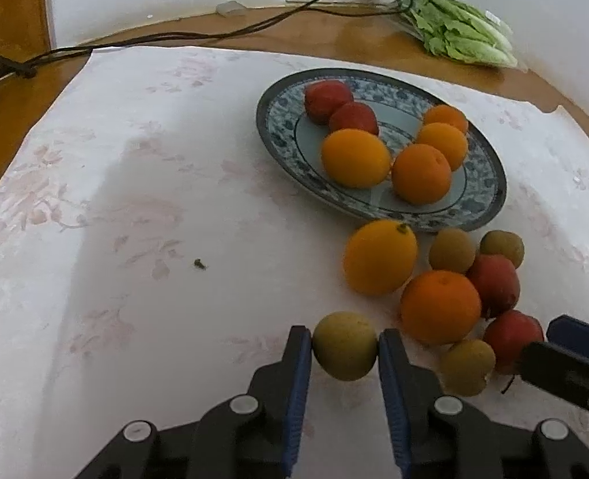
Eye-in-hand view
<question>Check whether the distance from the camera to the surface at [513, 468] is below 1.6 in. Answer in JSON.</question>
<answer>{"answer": false}</answer>
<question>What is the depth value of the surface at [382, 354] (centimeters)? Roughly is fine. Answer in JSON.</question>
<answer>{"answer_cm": 10}</answer>
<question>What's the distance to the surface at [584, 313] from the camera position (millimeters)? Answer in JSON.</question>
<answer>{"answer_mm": 172}</answer>
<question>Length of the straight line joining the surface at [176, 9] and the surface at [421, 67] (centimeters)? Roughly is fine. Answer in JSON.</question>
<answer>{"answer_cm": 31}</answer>
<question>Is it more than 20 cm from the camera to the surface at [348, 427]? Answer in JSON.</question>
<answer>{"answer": false}</answer>
